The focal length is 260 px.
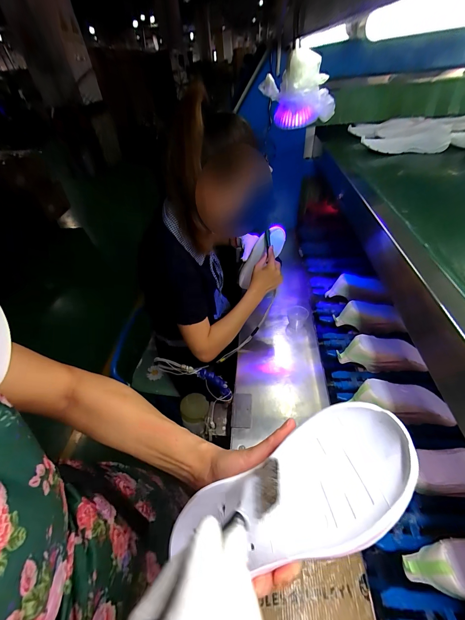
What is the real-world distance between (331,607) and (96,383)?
1.599ft

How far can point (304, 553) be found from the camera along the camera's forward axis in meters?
0.202

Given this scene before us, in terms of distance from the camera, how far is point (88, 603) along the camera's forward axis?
243mm

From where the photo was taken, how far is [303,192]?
1175 millimetres

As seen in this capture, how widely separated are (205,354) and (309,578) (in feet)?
1.464

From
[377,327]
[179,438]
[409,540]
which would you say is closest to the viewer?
[179,438]

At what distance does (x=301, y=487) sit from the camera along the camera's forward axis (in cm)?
23.1

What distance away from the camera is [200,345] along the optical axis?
658 mm

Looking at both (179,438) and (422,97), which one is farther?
(422,97)

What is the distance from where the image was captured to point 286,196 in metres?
1.194

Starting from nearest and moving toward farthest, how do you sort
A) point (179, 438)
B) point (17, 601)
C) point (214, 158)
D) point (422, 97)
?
1. point (17, 601)
2. point (179, 438)
3. point (214, 158)
4. point (422, 97)

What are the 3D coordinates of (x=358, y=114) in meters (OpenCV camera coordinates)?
(0.464, -0.718, 0.964)

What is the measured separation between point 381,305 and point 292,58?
65.2cm

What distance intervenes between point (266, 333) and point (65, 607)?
2.110 feet

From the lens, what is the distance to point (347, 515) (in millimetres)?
206

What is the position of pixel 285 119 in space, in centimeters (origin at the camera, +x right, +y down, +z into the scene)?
(12.4, -44.1, 60.6)

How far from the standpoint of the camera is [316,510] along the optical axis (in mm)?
217

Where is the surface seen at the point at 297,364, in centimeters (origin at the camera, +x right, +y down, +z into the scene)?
(17.6, 14.8, 71.5)

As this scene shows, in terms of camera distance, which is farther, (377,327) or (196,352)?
(377,327)

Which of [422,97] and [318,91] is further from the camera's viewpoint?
[422,97]

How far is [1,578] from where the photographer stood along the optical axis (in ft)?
0.503

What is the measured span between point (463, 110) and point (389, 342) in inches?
38.30

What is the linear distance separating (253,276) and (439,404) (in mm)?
523
